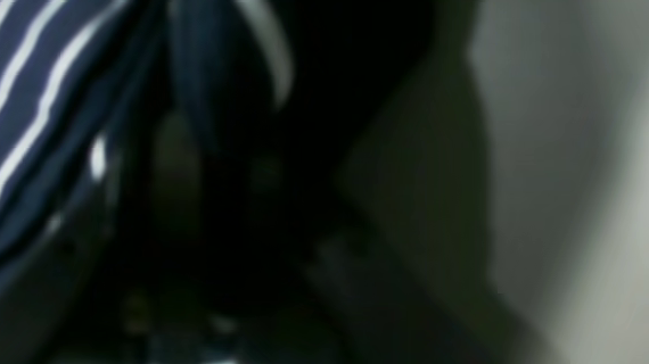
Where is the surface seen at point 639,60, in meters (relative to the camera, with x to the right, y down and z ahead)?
(0.045, -0.018, 0.102)

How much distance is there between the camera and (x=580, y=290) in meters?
0.101

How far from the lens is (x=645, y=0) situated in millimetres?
102

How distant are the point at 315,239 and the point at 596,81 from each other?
51 mm

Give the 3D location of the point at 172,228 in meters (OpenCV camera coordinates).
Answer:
(-0.023, 0.007, 0.093)

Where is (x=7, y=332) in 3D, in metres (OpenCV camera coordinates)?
(-0.035, 0.017, 0.064)

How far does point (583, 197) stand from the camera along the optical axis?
10.2cm

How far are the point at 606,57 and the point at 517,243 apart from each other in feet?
0.102

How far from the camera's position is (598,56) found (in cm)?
10.5

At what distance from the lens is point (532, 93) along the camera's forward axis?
10.9 cm

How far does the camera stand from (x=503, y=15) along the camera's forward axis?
4.44 inches

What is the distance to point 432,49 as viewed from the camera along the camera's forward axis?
0.377 ft

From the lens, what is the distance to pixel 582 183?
103 mm

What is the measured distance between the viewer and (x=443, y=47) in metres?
0.117
